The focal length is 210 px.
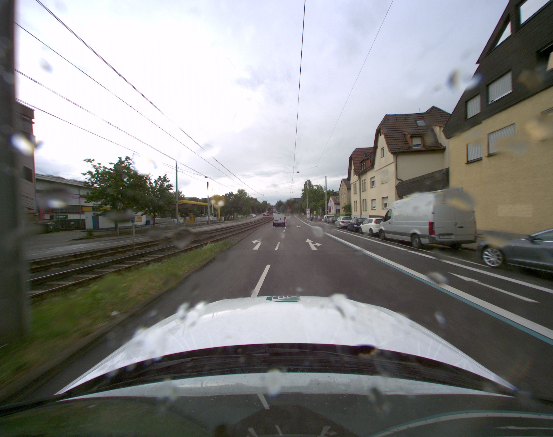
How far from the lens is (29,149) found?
259 centimetres

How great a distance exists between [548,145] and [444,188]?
22.7 ft

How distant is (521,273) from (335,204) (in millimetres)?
75565

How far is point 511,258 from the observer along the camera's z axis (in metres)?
5.76

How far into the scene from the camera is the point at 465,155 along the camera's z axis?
545 inches

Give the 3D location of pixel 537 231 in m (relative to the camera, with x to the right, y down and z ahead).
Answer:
(6.64, 0.37, 5.34)

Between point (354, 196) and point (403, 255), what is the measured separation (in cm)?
3234

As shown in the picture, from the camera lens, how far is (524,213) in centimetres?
1011

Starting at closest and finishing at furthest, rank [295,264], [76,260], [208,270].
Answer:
[208,270], [295,264], [76,260]

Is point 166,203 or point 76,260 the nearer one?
point 76,260

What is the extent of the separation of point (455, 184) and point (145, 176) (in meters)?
32.3

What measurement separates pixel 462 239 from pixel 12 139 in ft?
42.1

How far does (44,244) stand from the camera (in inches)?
674

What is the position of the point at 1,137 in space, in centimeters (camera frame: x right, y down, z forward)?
(-325, -91, 241)

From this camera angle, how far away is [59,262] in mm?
8443

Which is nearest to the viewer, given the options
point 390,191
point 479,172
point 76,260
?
point 76,260

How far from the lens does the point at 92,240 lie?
2015 cm

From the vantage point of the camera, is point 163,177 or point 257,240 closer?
point 257,240

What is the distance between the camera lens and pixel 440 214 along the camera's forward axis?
8.99 metres

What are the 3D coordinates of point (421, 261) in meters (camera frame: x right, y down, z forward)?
(4.79, 1.48, 7.02)

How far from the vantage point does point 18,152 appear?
2507 mm

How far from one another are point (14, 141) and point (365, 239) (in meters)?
14.6

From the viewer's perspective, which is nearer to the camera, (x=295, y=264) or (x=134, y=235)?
(x=295, y=264)
